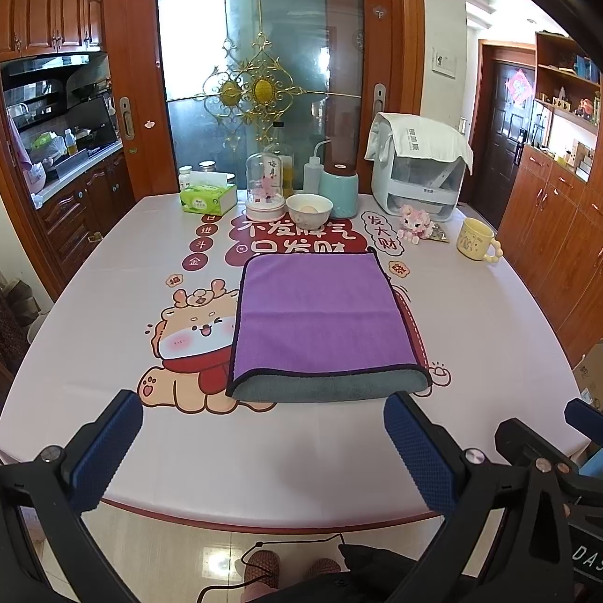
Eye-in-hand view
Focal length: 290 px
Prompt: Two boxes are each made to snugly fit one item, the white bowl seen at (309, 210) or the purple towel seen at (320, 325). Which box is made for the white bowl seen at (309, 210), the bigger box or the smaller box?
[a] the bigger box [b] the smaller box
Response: b

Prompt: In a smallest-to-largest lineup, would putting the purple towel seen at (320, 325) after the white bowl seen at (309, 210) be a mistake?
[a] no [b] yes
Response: a

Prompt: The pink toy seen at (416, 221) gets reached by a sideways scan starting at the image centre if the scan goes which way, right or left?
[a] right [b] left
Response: a

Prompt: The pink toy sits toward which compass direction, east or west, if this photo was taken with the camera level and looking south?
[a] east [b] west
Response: b

